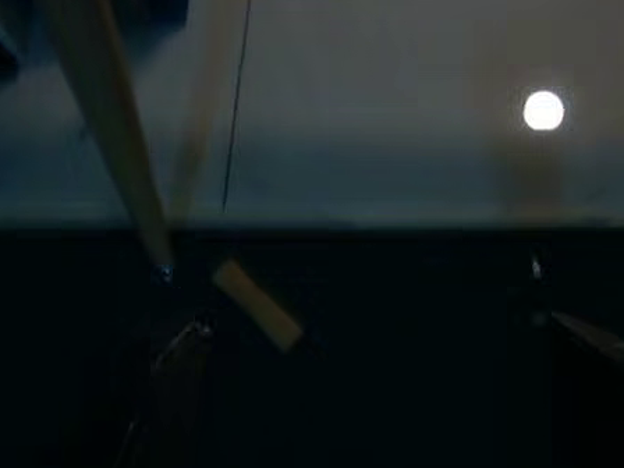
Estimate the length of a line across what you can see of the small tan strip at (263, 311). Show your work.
Actual size ≈ 15.3 cm
Opposite edges: (219, 267), (296, 344)
Size in the image = √((296 − 219)² + (344 − 267)²) = 109 px
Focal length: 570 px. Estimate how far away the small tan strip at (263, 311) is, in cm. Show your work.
Depth = focal length × actual size ÷ size in the image = 570 × 15.3 ÷ 109 = 80.0 cm
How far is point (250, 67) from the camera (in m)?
0.884
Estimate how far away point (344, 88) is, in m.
0.858
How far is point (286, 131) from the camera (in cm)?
84.6
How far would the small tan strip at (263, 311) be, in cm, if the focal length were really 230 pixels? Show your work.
Depth = focal length × actual size ÷ size in the image = 230 × 15.3 ÷ 109 = 32.3 cm
